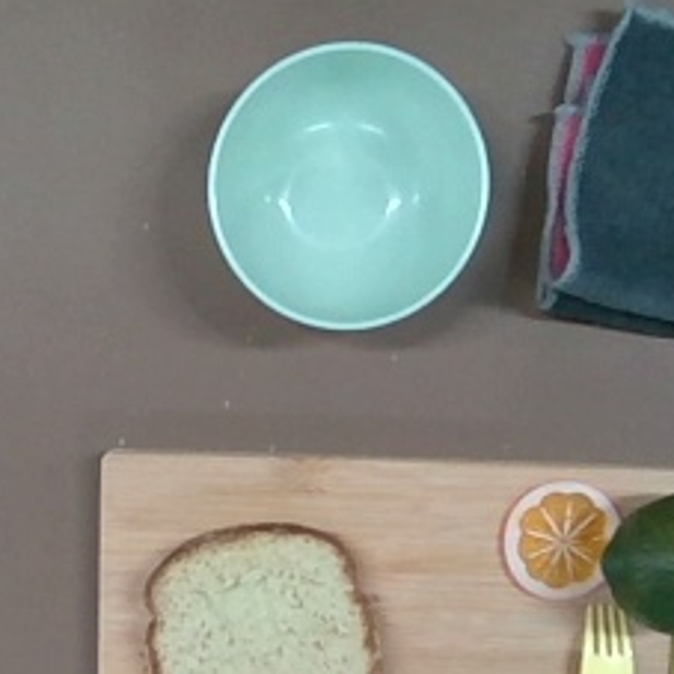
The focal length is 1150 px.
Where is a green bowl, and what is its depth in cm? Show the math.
Position in the image: (351, 152)
Edge pixels: (348, 43), (348, 328)
Size in pixels = 328 - 43 = 285 px
True size ~ 12.1 cm
Distance from the camera = focal length * true size / size in pixels = 1150 * 12.1 / 285 = 48.8 cm
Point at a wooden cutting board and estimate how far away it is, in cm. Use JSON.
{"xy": [476, 657], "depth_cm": 56.3}
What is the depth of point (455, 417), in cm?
55.9
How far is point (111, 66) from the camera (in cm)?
53.7
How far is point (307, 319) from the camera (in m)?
0.50
